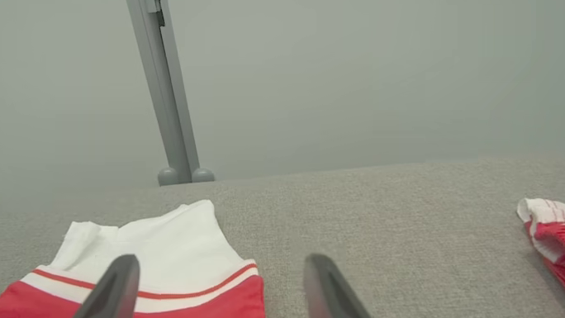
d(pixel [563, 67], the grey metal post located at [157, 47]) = 583 millimetres
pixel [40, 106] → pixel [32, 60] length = 75 millimetres
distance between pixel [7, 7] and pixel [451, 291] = 695 millimetres
